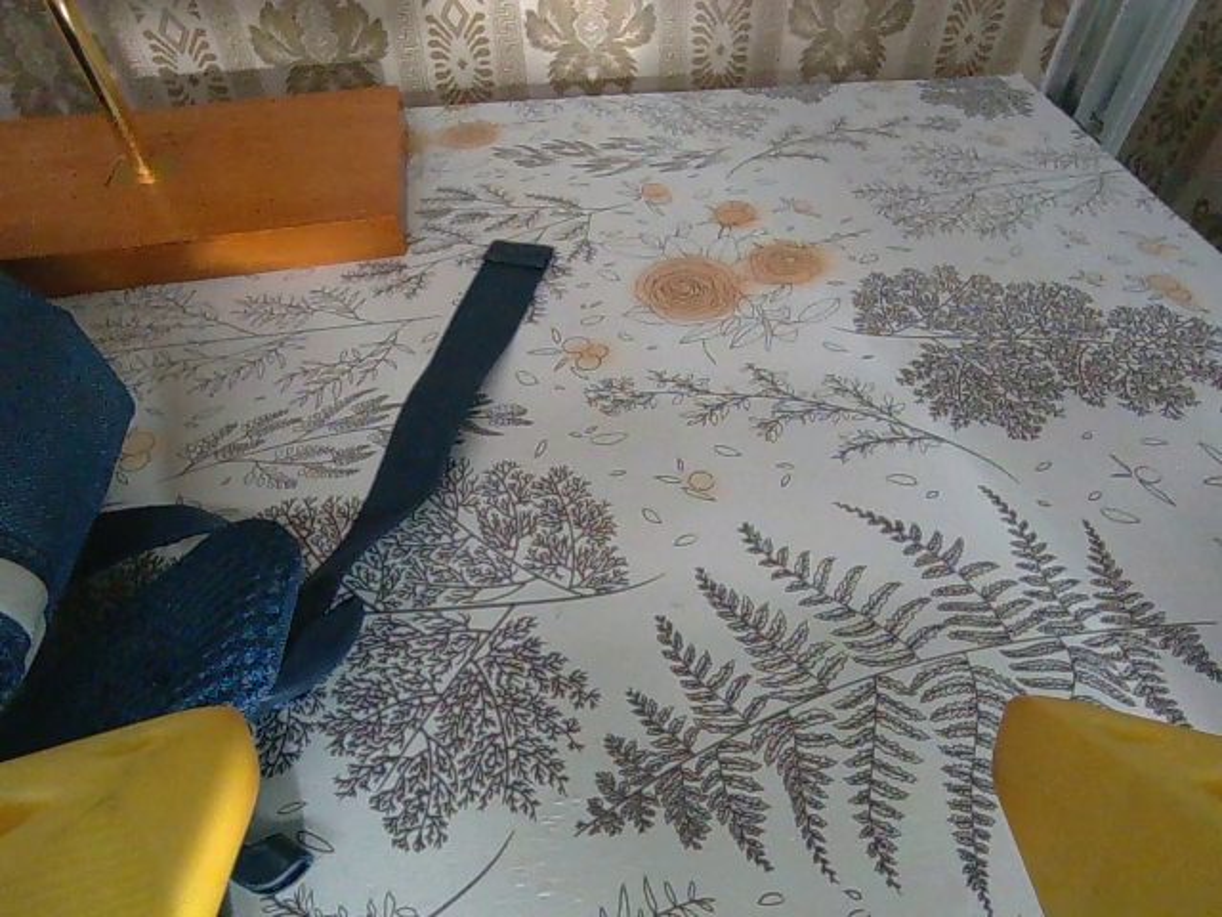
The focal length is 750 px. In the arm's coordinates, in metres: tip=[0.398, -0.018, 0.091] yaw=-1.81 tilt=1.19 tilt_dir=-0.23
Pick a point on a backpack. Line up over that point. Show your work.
Backpack: pixel (174, 633)
Spot straight below the gripper: (631, 895)
Error right in the picture ≈ -0.088 m
Error up in the picture ≈ 0.036 m
Picture right, in the arm's axes = (cos(yaw), sin(yaw)) = (cos(-1.81), sin(-1.81)) = (-0.237, -0.972)
Picture up, in the arm's axes = (-sin(yaw), cos(yaw)) = (0.972, -0.237)
Move = error right × picture right + error up × picture up = -0.088 × (-0.237, -0.972) + 0.036 × (0.972, -0.237) = (0.056, 0.077) m
New position = tip + move = (0.398, -0.018) + (0.056, 0.077) = (0.454, 0.059) m
Distance to move = √(0.056² + 0.077²) = 0.095 m
Lined up before the move (within 0.02 m)? 0.095 ≥ 0.02, so no
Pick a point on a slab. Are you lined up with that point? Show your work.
Slab: pixel (212, 172)
Spot straight below the gripper: (631, 895)
Error right in the picture ≈ -0.169 m
Error up in the picture ≈ 0.260 m
Picture right, in the arm's axes = (cos(yaw), sin(yaw)) = (cos(-1.81), sin(-1.81)) = (-0.237, -0.972)
Picture up, in the arm's axes = (-sin(yaw), cos(yaw)) = (0.972, -0.237)
Move = error right × picture right + error up × picture up = -0.169 × (-0.237, -0.972) + 0.260 × (0.972, -0.237) = (0.293, 0.103) m
New position = tip + move = (0.398, -0.018) + (0.293, 0.103) = (0.691, 0.085) m
Distance to move = √(0.293² + 0.103²) = 0.311 m
Lined up (within 0.02 m)? 0.311 ≥ 0.02, so no
